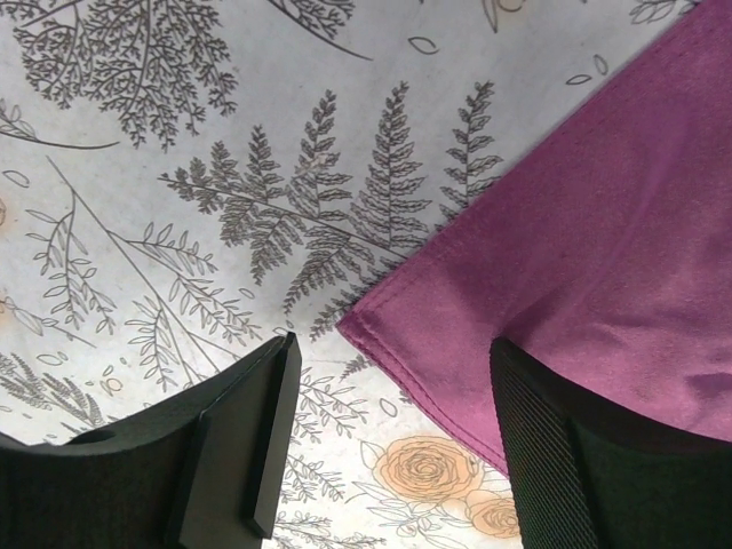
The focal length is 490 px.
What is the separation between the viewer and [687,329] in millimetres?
136

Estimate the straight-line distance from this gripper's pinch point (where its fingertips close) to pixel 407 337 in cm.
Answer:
0.7

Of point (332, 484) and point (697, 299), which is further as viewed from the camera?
point (332, 484)

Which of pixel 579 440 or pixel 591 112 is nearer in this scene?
pixel 579 440

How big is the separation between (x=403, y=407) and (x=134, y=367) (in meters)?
0.097

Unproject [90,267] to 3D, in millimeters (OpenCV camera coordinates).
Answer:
(-86, -2, 159)

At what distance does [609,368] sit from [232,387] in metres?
0.113

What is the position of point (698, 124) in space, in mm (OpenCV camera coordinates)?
(78, -35, 109)

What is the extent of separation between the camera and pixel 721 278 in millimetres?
126

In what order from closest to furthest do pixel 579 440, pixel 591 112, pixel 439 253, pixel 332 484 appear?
pixel 579 440 < pixel 591 112 < pixel 439 253 < pixel 332 484

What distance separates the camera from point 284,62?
0.389 ft

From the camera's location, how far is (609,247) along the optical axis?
0.127 metres

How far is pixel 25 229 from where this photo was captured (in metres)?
0.155

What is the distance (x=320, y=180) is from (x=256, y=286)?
4.1 centimetres

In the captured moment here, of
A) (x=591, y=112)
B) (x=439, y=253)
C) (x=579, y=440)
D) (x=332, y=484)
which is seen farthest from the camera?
(x=332, y=484)

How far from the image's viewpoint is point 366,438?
0.181m

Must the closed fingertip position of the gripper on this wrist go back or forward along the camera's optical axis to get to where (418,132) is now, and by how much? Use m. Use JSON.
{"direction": "back", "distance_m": 0.027}

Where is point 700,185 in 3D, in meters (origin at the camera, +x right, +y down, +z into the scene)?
(0.083, -0.022, 0.116)

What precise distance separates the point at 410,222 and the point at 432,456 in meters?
0.096

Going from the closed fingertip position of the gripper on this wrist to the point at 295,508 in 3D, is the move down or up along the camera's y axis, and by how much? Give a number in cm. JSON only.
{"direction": "down", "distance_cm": 7.9}

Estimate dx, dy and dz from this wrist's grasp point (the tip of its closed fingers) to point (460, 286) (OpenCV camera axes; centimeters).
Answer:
(2.0, -1.7, -0.9)

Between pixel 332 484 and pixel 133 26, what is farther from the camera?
pixel 332 484

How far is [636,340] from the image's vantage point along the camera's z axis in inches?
5.54

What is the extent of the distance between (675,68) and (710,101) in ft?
0.039

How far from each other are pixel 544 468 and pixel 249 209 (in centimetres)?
9.9

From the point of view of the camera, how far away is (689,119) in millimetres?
109

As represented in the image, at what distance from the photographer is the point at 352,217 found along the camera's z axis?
0.136m
